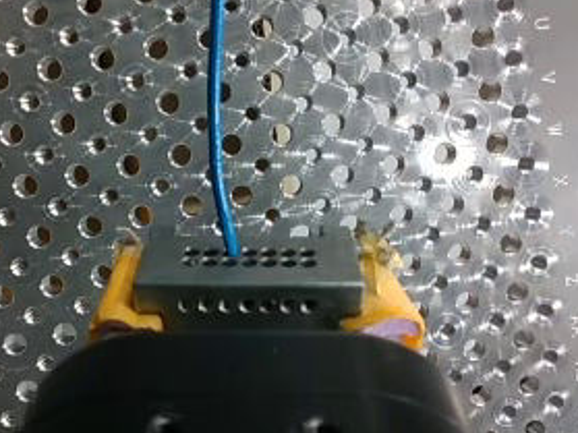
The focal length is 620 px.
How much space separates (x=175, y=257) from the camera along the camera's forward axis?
123 mm

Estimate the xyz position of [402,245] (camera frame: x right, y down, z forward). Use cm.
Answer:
(4.5, 1.2, 25.0)

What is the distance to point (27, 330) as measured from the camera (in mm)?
240

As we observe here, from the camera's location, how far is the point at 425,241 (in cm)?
25.1

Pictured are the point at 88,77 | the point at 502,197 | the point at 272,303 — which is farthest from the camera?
the point at 502,197

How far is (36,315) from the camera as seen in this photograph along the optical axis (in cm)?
24.0

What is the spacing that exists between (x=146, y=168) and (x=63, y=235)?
0.042m

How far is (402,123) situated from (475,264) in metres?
0.064

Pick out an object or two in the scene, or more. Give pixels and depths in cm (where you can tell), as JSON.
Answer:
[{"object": "dark grey rectangular connector", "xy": [266, 264], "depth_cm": 12.2}, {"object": "thin blue cable", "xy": [216, 108]}]

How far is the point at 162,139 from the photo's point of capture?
0.235 meters

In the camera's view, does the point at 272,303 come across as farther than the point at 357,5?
No

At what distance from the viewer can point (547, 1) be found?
0.242 m

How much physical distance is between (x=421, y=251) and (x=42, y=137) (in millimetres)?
154

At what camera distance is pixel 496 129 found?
24.7cm

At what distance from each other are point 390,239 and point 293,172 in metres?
0.047

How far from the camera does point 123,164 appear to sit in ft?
0.785

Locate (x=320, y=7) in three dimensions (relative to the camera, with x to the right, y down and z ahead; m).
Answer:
(0.011, -0.078, 0.234)

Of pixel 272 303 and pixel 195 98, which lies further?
pixel 195 98
